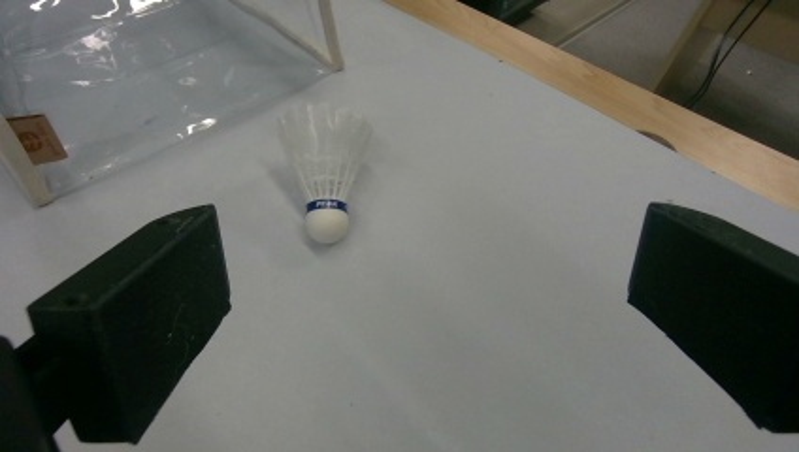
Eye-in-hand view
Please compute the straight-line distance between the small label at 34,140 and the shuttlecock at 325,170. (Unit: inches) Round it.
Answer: 7
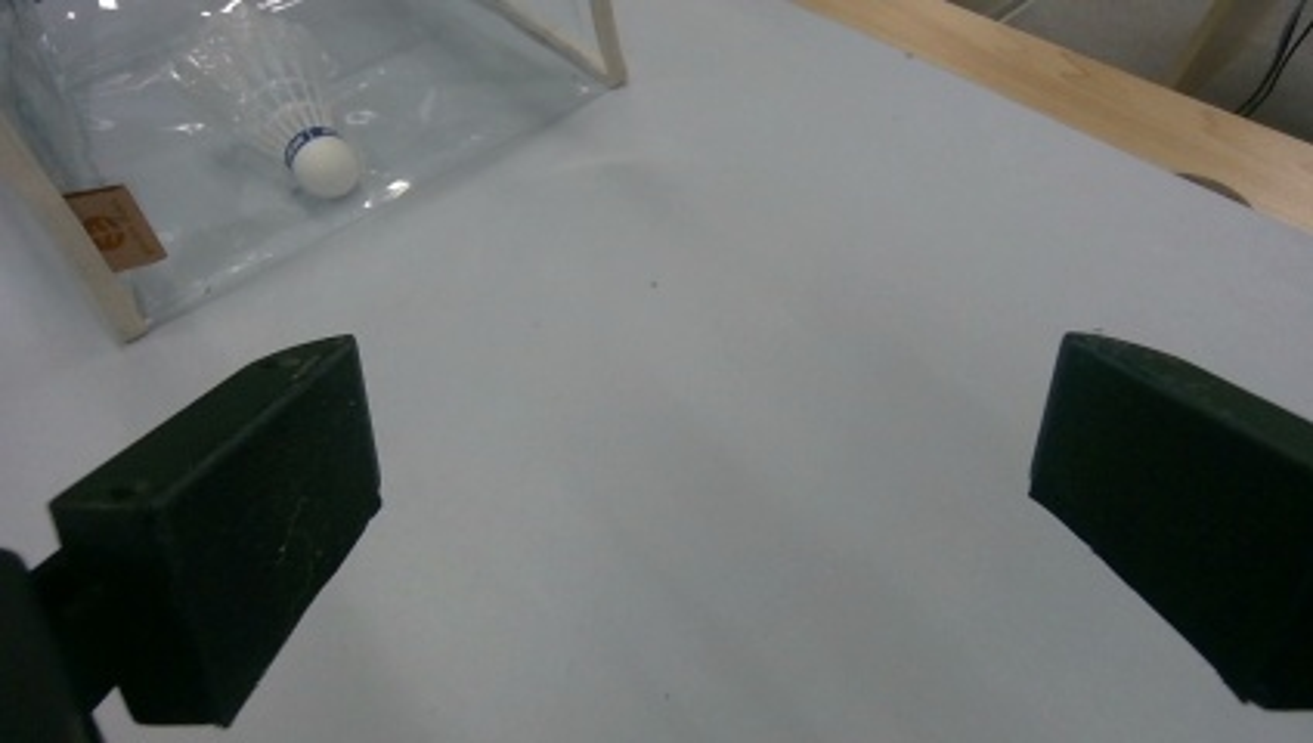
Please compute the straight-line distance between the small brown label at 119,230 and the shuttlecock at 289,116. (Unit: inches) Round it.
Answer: 5
